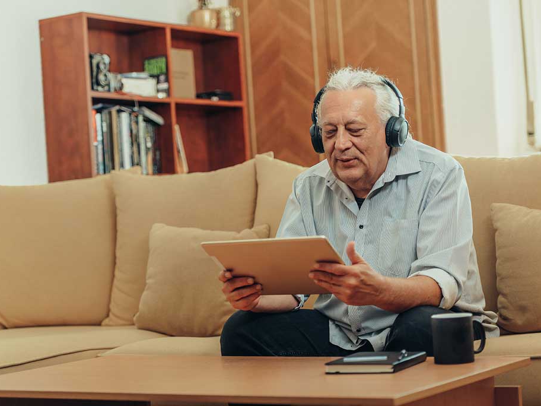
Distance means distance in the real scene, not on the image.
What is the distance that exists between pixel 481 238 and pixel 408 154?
0.36m

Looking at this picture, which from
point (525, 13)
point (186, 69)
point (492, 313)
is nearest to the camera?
point (492, 313)

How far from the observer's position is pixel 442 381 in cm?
123

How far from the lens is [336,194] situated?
2.01 m

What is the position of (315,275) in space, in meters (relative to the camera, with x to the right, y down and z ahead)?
(0.09, 0.15, 1.60)

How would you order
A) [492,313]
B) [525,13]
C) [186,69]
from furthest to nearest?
[186,69], [525,13], [492,313]

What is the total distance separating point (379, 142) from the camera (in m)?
1.94

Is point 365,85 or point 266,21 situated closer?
point 365,85

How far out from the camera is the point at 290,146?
4194 mm

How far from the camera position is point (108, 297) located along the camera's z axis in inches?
107

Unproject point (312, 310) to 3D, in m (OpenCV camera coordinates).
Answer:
(0.11, 0.27, 1.97)

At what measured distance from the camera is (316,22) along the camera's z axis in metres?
4.08

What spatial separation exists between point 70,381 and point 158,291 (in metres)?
0.91

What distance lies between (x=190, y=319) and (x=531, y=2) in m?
2.21

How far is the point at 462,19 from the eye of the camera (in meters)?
3.53

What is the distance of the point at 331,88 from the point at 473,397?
0.90 metres

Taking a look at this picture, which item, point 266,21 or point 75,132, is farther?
point 266,21

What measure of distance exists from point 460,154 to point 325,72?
90 centimetres

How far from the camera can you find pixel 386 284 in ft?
5.32

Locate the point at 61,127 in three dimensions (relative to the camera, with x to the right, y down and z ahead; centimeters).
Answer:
(-98, -35, 366)

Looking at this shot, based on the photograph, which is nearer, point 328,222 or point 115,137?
point 328,222

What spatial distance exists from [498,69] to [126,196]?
1.77 metres

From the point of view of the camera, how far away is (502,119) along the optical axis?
345 centimetres
